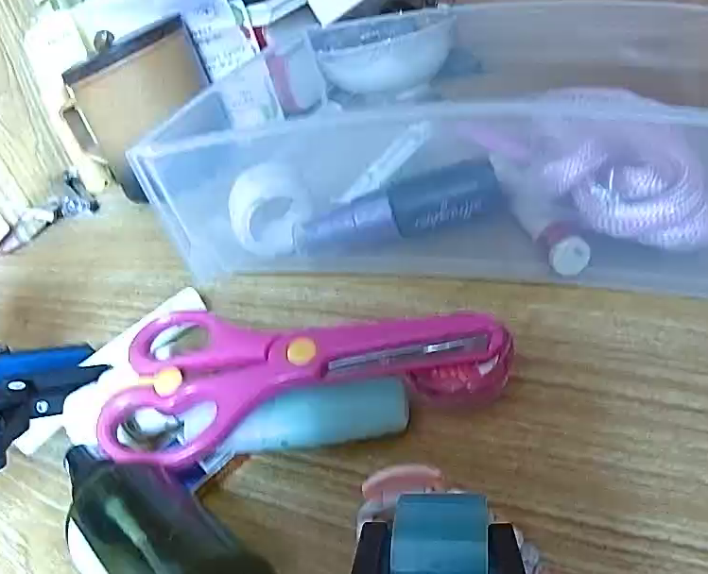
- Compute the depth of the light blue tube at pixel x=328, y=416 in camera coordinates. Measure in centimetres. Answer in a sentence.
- The depth of the light blue tube at pixel x=328, y=416 is 17.3 cm.
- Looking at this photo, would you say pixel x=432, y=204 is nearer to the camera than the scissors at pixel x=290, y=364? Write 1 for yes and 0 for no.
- 0
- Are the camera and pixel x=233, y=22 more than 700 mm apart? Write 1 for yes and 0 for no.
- 0
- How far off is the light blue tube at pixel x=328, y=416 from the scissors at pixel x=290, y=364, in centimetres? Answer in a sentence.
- The distance of the scissors at pixel x=290, y=364 from the light blue tube at pixel x=328, y=416 is about 2.0 cm.
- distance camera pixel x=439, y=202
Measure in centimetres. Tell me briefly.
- The distance from the camera to pixel x=439, y=202 is 20.6 cm.
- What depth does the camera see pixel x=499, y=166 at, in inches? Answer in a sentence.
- From where the picture was taken, pixel x=499, y=166 is about 7.3 in away.
